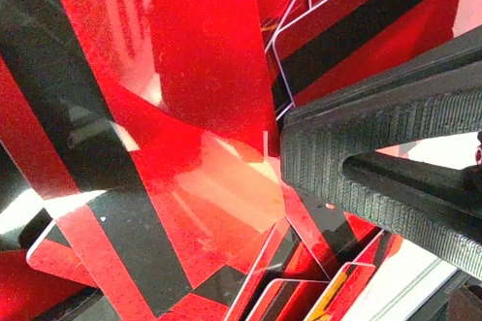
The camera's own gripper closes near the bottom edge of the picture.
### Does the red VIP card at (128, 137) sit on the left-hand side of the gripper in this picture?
Yes.

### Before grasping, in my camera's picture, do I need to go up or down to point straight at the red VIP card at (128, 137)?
Up.

